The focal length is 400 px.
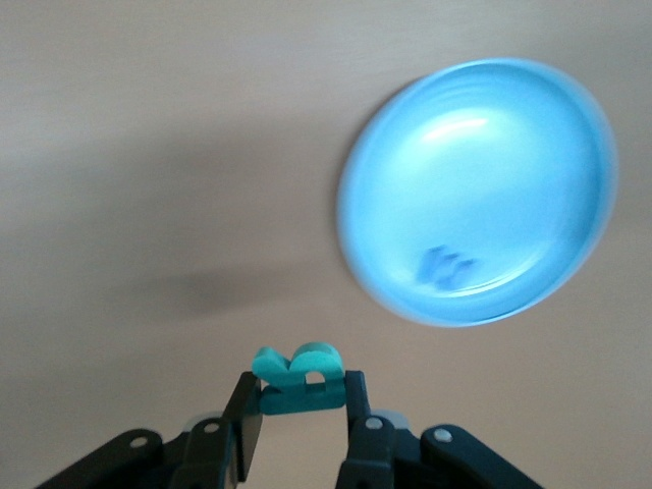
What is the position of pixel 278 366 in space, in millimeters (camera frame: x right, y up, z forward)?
(-19, -45, 147)

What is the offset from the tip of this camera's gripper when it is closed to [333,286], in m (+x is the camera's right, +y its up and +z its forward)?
(0.015, 0.026, 0.163)

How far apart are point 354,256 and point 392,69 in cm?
13.5

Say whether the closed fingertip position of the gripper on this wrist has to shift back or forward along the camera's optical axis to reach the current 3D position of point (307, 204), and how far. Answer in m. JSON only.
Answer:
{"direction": "forward", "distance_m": 0.138}

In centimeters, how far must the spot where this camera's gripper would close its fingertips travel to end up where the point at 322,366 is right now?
2.4

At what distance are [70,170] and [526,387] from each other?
435 mm

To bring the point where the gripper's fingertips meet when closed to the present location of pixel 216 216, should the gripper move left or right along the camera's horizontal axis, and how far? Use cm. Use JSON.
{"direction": "left", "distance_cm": 7.4}

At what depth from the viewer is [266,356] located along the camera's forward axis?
148mm

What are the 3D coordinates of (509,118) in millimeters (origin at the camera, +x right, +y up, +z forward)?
(132, 93, 285)

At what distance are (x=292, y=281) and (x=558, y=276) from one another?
0.701ft

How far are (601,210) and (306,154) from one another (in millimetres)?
226

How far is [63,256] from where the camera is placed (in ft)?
0.989

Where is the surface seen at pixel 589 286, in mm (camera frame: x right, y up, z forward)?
(232, -36, 347)

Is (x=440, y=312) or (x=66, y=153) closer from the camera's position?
(x=66, y=153)

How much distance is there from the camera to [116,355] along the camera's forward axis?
1.094ft

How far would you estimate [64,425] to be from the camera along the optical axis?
354mm

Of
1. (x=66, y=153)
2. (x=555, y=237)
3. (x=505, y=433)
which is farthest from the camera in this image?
(x=505, y=433)

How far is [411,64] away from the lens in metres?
0.275

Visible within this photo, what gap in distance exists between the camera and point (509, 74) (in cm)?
26.6

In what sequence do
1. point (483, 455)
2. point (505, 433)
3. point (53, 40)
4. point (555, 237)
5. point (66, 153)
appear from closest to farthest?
1. point (483, 455)
2. point (53, 40)
3. point (66, 153)
4. point (555, 237)
5. point (505, 433)

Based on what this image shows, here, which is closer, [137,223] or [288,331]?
[137,223]

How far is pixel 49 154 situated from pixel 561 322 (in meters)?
0.440

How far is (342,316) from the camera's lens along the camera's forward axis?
0.337 metres

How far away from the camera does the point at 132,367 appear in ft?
1.112

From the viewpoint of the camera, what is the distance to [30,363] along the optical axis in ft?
1.082

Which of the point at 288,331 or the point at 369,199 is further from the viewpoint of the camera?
the point at 288,331

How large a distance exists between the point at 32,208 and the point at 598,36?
0.429 meters
